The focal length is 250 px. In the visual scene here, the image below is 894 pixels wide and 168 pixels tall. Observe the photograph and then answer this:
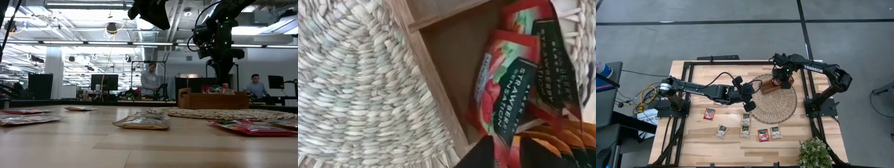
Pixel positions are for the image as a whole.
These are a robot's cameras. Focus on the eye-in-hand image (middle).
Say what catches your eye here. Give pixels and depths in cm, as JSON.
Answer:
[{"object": "red tea sachet", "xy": [501, 107], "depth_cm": 12.8}]

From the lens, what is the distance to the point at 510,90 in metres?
0.124

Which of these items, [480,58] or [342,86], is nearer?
[480,58]

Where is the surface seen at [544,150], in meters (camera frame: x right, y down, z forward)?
(0.034, 0.023, 0.084)

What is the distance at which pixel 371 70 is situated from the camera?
0.649 feet

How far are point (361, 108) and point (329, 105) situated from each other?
0.079ft

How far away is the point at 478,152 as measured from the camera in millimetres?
85

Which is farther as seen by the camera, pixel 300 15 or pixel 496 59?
pixel 300 15

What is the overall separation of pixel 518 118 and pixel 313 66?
0.519 feet

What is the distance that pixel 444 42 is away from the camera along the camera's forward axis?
0.605 feet

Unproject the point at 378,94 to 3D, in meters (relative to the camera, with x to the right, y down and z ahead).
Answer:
(-0.051, 0.008, 0.201)

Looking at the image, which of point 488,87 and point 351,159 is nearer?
point 488,87

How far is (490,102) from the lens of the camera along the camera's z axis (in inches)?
5.57

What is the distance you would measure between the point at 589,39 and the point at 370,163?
19.9 centimetres

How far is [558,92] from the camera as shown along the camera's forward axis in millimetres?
115

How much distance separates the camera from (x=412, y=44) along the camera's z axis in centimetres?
14.3

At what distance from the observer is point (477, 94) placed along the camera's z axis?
0.165 meters

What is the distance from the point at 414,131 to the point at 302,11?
0.114 m
